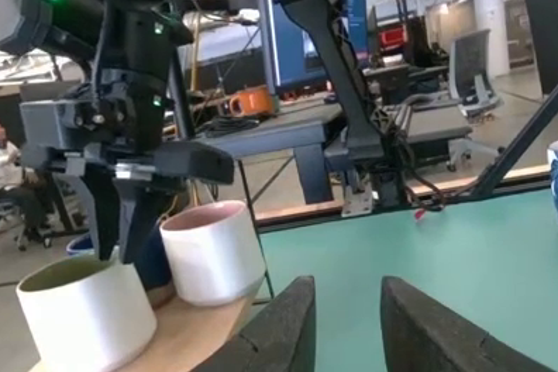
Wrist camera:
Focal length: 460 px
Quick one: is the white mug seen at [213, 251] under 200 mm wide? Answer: yep
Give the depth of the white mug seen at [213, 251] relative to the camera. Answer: 46 cm
